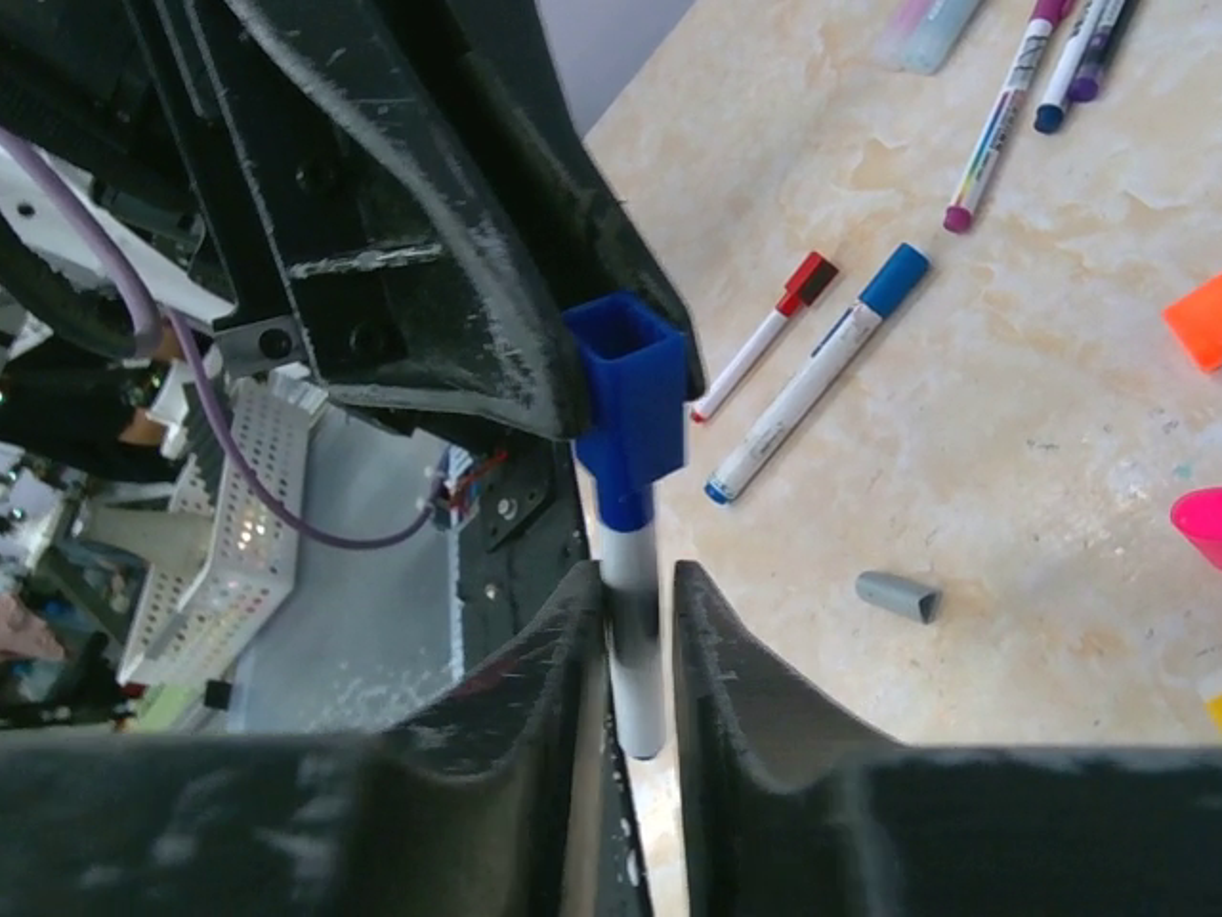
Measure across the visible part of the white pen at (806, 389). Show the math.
Real size: about 14.2 cm
Edges: (715, 501), (918, 253)
Size in pixels = sqrt((918 - 715)^2 + (501 - 253)^2) = 320 px
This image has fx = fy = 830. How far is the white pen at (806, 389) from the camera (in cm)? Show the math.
Depth = focal length * real size / size in pixels = 830 * 14.2 / 320 = 36.8 cm
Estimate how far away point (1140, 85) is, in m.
0.316
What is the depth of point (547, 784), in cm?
6.7
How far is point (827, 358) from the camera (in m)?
0.369
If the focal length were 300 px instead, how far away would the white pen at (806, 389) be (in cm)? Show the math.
Depth = focal length * real size / size in pixels = 300 * 14.2 / 320 = 13.3 cm
